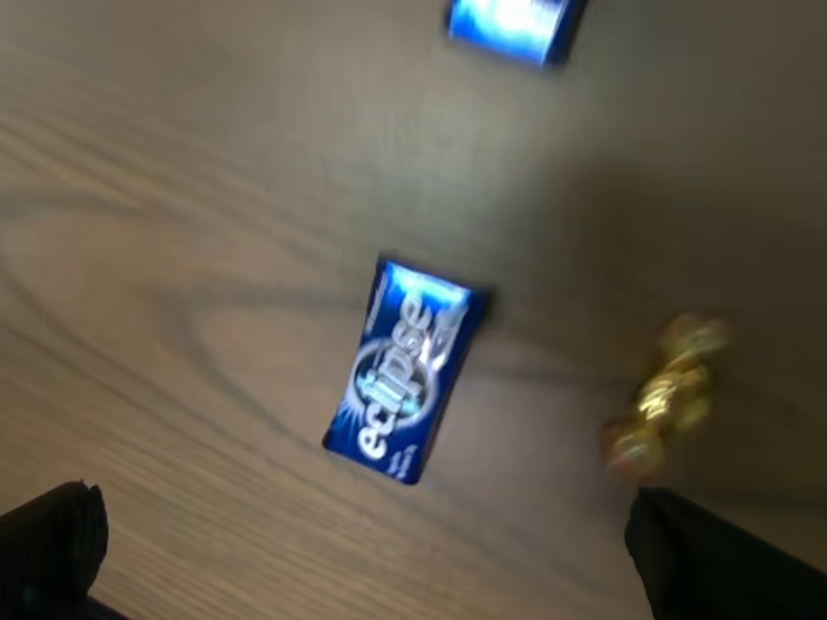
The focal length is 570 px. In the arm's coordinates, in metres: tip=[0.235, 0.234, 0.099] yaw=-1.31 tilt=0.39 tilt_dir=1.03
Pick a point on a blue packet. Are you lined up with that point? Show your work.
Blue packet: at (405, 372)
Where the gripper would land: (452, 354)
Gap right in the image ≈ -0.016 m
Gap up in the image ≈ -0.008 m
Image right, in the arm's axes = (cos(yaw), sin(yaw)) = (cos(-1.31), sin(-1.31)) = (0.258, -0.966)
Image up, in the arm's axes = (-sin(yaw), cos(yaw)) = (0.966, 0.258)
Move = gap right × image right + gap up × image up = -0.016 × (0.258, -0.966) + (-0.008) × (0.966, 0.258) = (-0.012, 0.013) m
Target = tip + move = (0.235, 0.234) + (-0.012, 0.013) = (0.223, 0.247) m
Distance to move = √((-0.012)² + 0.013²) = 0.018 m
Lined up (within 0.02 m)? 0.018 < 0.02, so yes
